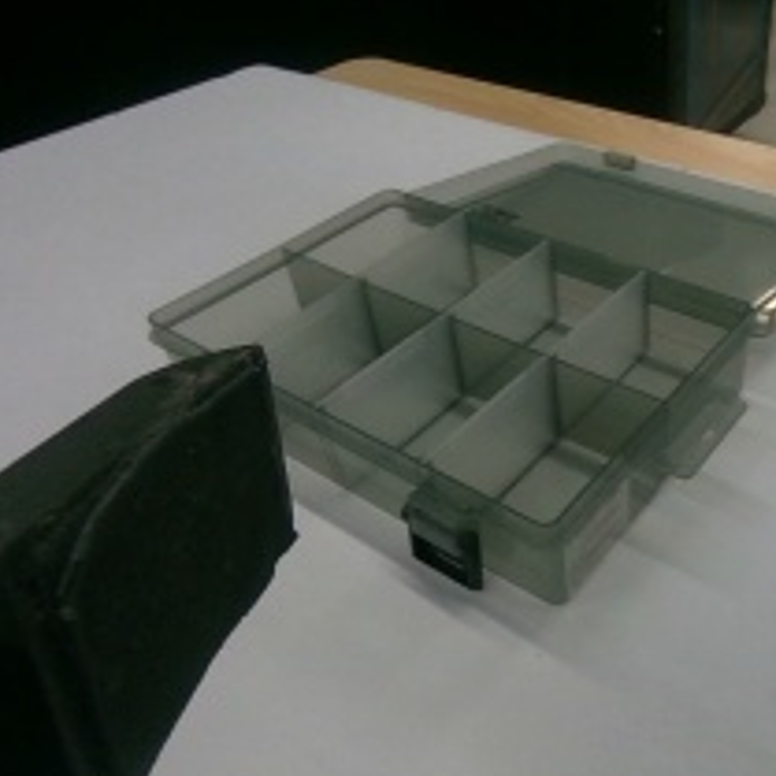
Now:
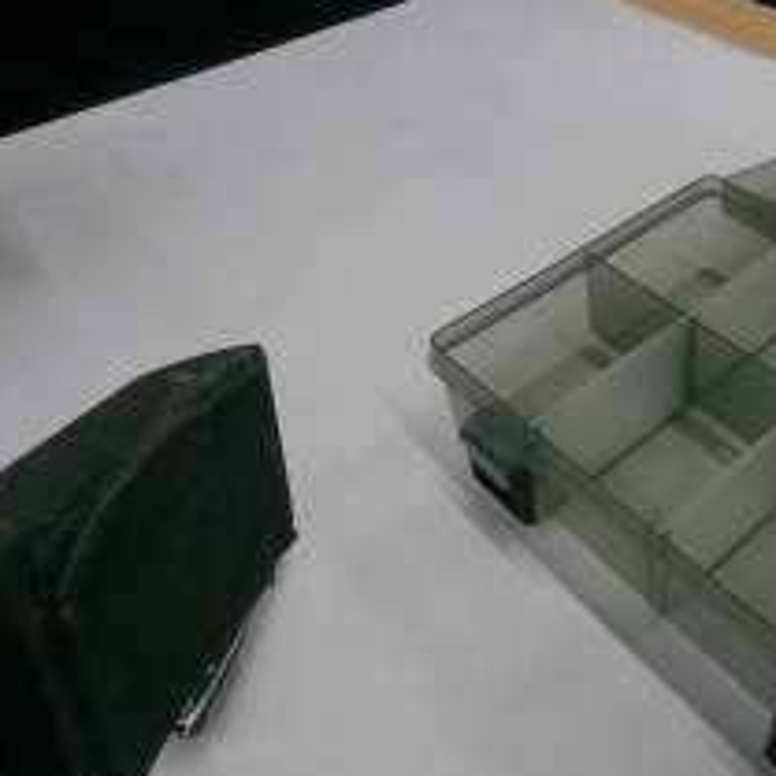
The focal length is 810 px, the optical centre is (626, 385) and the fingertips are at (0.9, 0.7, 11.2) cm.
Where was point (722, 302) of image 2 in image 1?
[389, 270]
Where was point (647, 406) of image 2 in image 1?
[338, 356]
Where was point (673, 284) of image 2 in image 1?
[363, 267]
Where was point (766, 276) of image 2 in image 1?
[425, 249]
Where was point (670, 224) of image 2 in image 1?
[360, 228]
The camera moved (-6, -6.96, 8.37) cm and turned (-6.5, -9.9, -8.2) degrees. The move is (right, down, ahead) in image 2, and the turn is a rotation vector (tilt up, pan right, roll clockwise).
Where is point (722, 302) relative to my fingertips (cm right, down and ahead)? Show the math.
In image 1: (389, 270)
Lens distortion: small
Without the rotation = (389, 270) rotated by (6.5, 9.9, 8.2) degrees = (556, 157)
Parallax in x = 556 - 722 = -166 px
Pixels from centre = 556 - 626 = -70 px
Depth = (focal length * move right - pixels from centre * move ahead) / parallax = (810 * (-6) - (-70) * 8.37) / (-166) = (-4860 - (-585.9)) / (-166) = -4274.1 / (-166) = 25.7 cm
Right of the camera = (x - centre x) * depth / focal length = (722 - 626) * 25.7 / 810 = 3.0 cm
Down from the camera = (y - centre y) * depth / focal length = (302 - 385) * 25.7 / 810 = -2.6 cm
Offset = (right, down, depth) - fingertips = (3.0, -2.6, 25.7) - (0.9, 0.7, 11.2) = (2.1, -3.3, 14.5) cm
Between the fingers? no
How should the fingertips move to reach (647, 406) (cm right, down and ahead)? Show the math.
In image 1: (338, 356)
Lens distortion: small
Without the rotation = (338, 356) rotated by (6.5, 9.9, 8.2) degrees = (498, 237)
Parallax in y = 237 - 406 = -169 px
Pixels from centre = 237 - 385 = -148 px
Depth = (focal length * move down - pixels from centre * move ahead) / parallax = (810 * (-6.96) - (-148) * 8.37) / (-169) = (-5637.6 - (-1238.76)) / (-169) = -4398.84 / (-169) = 26.0 cm
Right of the camera = (x - centre x) * depth / focal length = (647 - 626) * 26.0 / 810 = 0.7 cm
Down from the camera = (y - centre y) * depth / focal length = (406 - 385) * 26.0 / 810 = 0.7 cm
Offset = (right, down, depth) - fingertips = (0.7, 0.7, 26.0) - (0.9, 0.7, 11.2) = (-0.2, 0.0, 14.8) cm
Between the fingers? no
